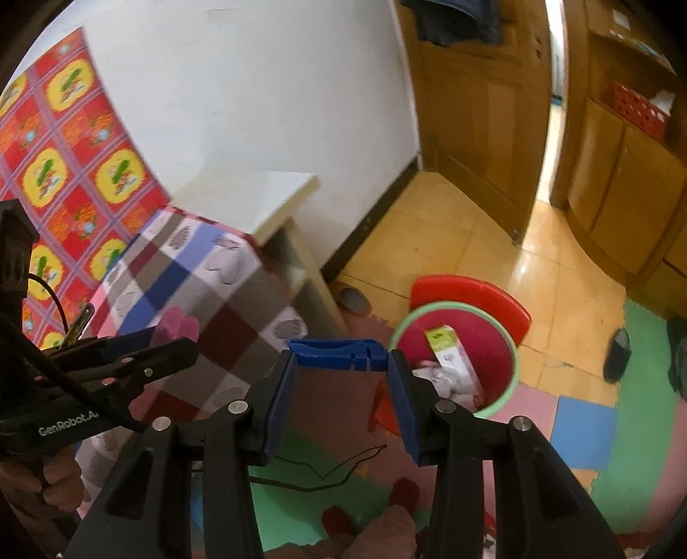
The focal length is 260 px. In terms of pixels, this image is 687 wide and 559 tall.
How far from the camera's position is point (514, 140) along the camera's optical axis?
0.798 m

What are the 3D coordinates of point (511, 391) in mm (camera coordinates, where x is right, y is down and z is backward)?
(274, 167, -345)

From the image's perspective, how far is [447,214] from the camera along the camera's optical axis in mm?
1327

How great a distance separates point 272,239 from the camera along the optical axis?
44.7 cm

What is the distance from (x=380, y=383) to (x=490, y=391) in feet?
0.971

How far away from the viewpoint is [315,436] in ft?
2.782

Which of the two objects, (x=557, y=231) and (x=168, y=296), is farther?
(x=557, y=231)

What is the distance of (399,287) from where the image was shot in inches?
44.74

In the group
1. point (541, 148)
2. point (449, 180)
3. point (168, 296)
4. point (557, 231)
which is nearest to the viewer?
point (168, 296)

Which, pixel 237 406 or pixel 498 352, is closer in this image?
pixel 237 406

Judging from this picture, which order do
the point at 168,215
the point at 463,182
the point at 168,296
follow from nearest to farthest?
the point at 168,296, the point at 168,215, the point at 463,182

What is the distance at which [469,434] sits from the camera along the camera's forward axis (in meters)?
0.062

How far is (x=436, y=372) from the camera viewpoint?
20.41 inches

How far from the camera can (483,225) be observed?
1218 millimetres

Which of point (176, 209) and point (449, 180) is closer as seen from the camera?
point (176, 209)

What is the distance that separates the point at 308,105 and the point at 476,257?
0.963 metres

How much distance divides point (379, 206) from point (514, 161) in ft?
2.441

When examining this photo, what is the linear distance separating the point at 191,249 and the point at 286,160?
575 millimetres

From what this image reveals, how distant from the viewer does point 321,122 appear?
835 millimetres

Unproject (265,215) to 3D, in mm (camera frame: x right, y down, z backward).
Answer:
(-107, -99, -339)

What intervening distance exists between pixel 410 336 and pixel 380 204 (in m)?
1.004

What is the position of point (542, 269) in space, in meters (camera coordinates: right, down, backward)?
(0.929, -0.087, -0.984)

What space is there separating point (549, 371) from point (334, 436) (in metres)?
0.847
